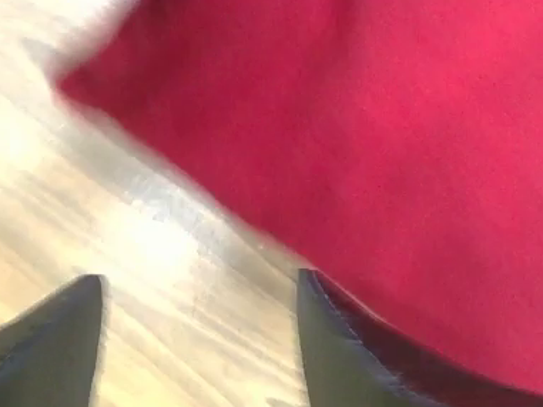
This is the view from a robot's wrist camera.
Question: How far should the hand move laterally to line up with the red shirt near <472, 123>? [inches]
Answer: 3.7in to the right

Question: how far in front of the tool tip is the red shirt near <472, 123>, along the approach
[inches]
Answer: 2.7in

